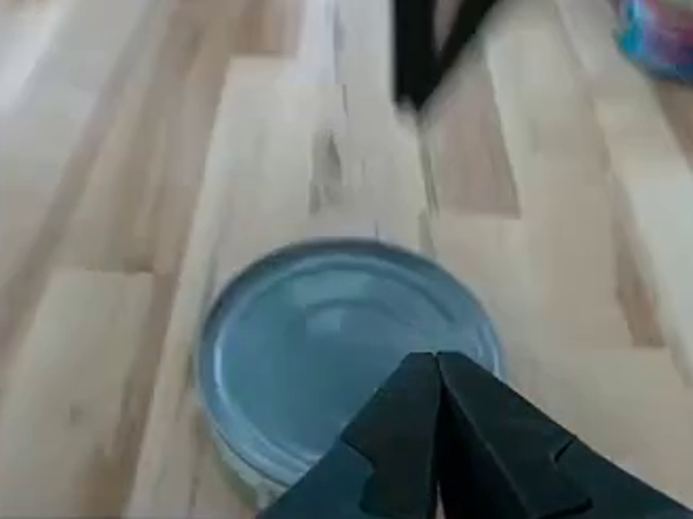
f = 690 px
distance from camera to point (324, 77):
33.7 cm
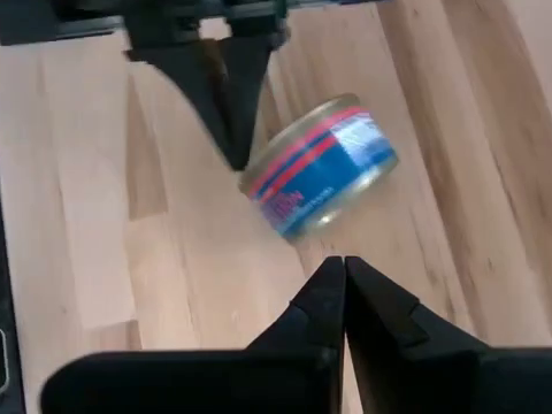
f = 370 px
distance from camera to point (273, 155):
17.9 cm
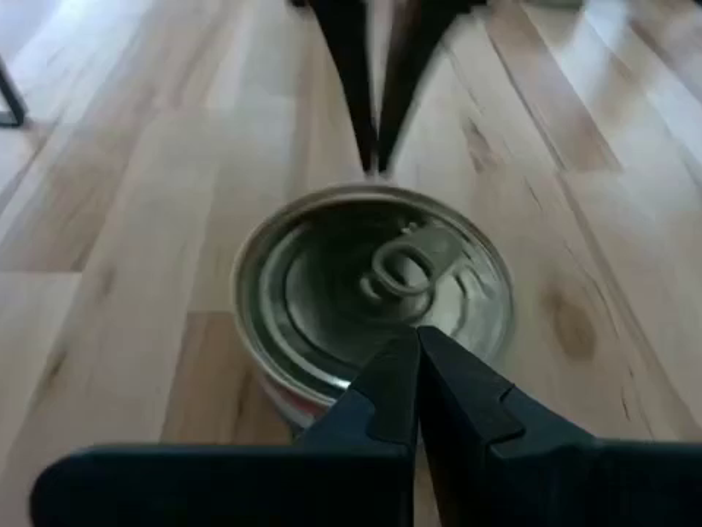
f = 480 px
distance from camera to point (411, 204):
15.6 cm
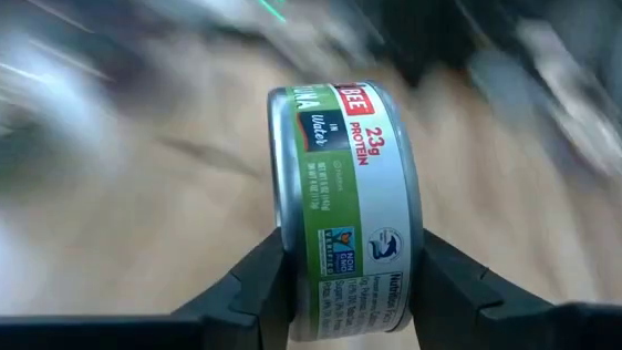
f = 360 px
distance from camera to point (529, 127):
52.1 cm
